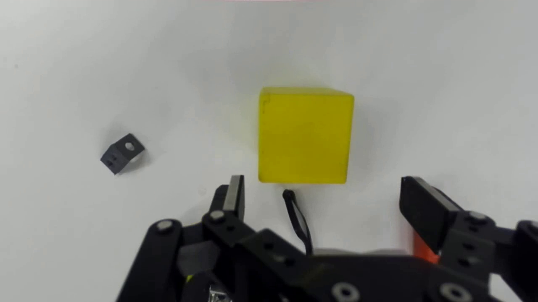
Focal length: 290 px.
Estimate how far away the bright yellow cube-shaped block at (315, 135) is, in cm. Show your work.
Actual size ≈ 4.9 cm
Edge pixels: (258, 134), (350, 136)
Apparent size = sqrt((350 - 258)^2 + (136 - 134)^2) = 92 px
Distance = focal length * actual size / apparent size = 290 * 4.9 / 92 = 15.4 cm
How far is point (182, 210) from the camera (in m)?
0.220
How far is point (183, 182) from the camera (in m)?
0.214
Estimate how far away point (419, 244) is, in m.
0.219
